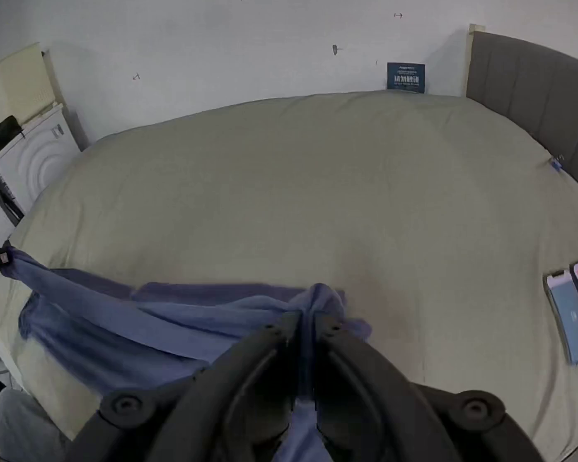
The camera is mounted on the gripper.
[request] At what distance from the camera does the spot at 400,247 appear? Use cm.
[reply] It's 28.7 centimetres away.
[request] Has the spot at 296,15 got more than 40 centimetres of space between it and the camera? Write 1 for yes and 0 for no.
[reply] 1
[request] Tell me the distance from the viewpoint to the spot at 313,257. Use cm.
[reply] It's about 30.3 centimetres away.
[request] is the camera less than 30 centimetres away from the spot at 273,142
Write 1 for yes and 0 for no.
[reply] 0
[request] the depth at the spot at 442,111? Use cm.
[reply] Looks like 56.1 centimetres.
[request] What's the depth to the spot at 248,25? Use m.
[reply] Estimated at 0.691 metres.
